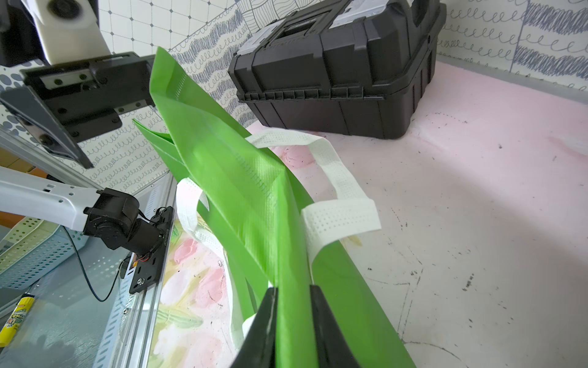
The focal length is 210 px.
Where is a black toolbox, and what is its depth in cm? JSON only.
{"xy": [333, 70], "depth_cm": 32.1}
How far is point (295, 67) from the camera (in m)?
0.365
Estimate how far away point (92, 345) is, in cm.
39.4
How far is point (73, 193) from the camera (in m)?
0.379
